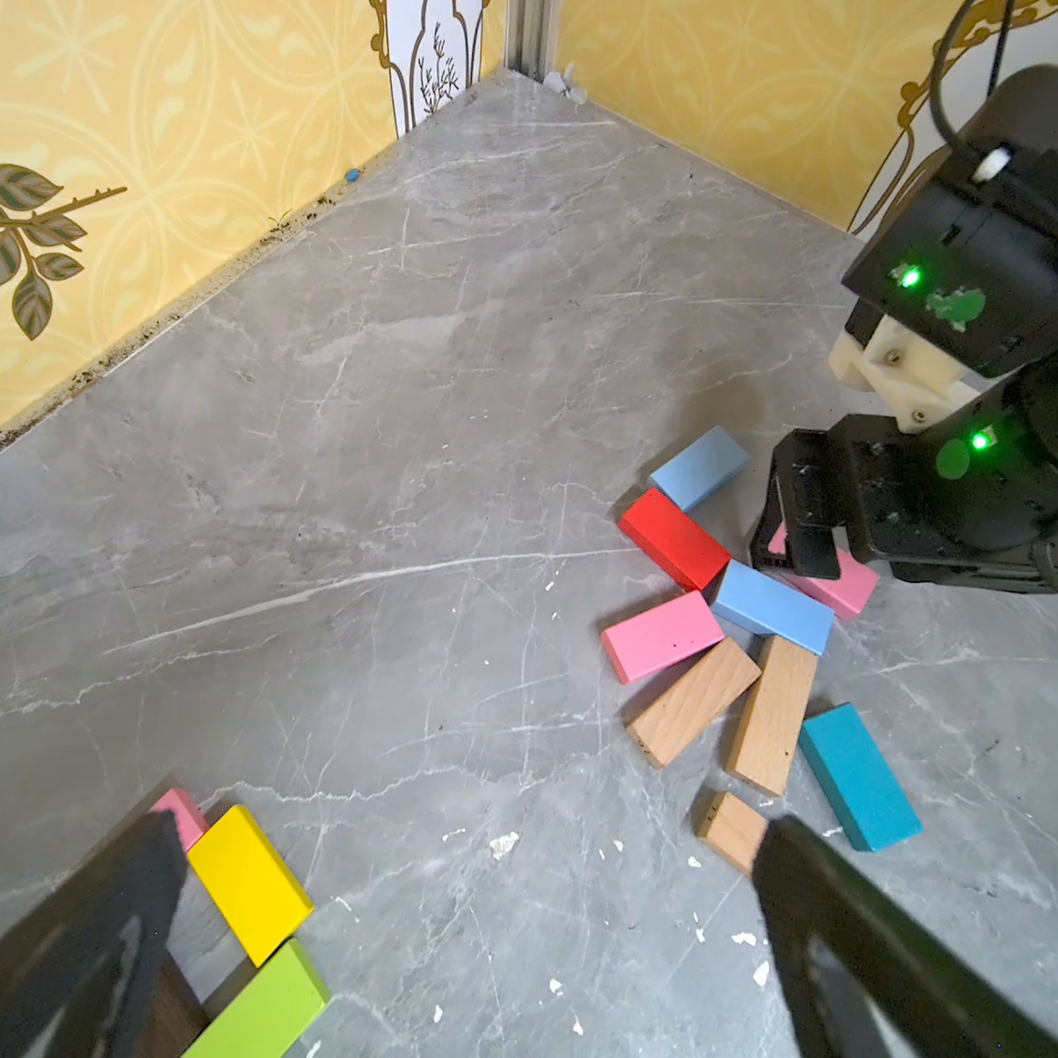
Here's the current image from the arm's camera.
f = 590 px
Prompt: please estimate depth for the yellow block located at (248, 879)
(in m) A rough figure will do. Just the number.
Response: 0.28

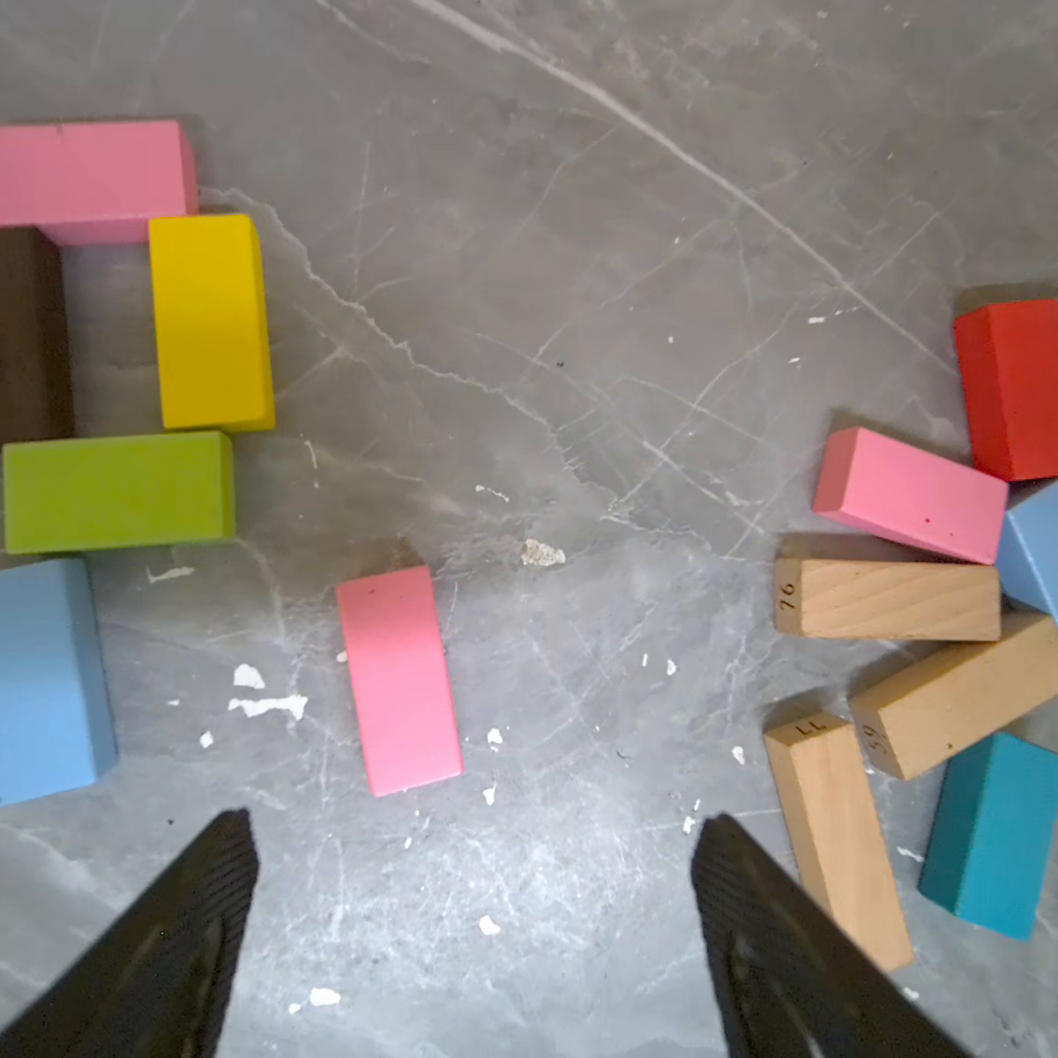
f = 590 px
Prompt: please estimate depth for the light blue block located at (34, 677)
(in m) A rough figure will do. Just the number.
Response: 0.17

